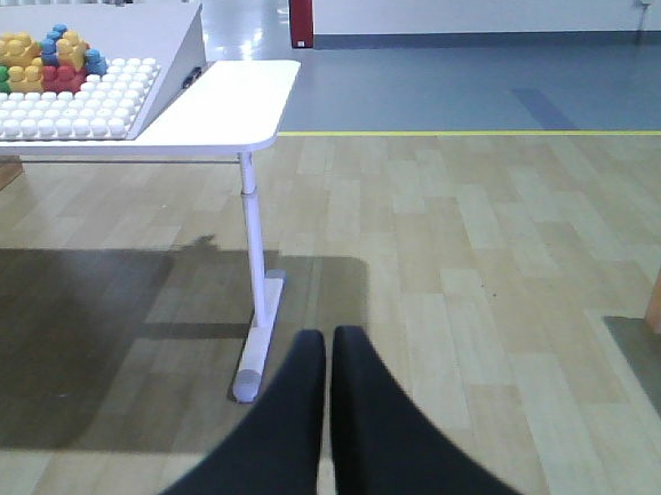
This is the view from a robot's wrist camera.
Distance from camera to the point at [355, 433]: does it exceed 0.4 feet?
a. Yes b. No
b
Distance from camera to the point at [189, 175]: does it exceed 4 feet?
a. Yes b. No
a
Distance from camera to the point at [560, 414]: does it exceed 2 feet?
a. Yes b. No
a
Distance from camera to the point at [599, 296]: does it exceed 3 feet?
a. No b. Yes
b
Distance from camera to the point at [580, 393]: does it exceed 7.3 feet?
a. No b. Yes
a
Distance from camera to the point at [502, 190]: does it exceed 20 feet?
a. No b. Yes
a
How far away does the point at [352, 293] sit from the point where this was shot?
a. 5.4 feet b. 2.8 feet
a
